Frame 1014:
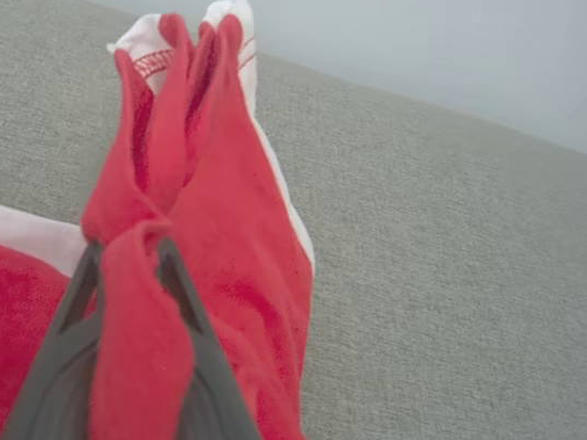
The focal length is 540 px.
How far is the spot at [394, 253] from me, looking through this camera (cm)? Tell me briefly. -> About 25.2 centimetres from the camera.
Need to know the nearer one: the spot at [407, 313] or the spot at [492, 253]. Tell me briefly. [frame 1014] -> Going with the spot at [407, 313].
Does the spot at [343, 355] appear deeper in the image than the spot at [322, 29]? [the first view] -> no
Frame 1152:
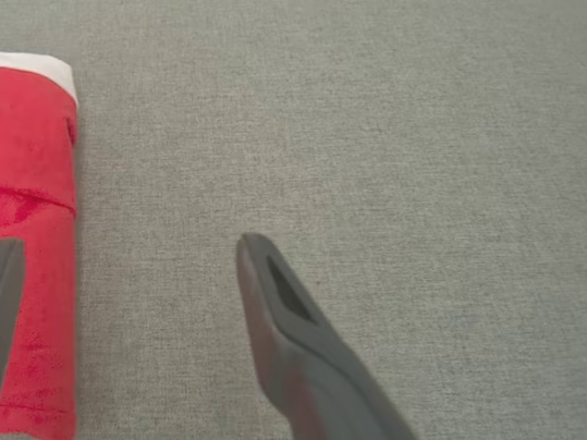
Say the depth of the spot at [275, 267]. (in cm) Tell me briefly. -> I'd estimate 10.2 centimetres.
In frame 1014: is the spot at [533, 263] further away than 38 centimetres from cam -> no
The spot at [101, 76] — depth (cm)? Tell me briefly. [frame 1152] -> 27.7 centimetres from the camera.
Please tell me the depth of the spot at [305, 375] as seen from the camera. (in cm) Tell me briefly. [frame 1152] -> Close to 8.0 centimetres.
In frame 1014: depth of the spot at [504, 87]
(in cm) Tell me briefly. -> Its depth is about 52.4 centimetres.
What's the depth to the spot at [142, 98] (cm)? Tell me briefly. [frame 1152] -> It's roughly 27.2 centimetres from the lens.
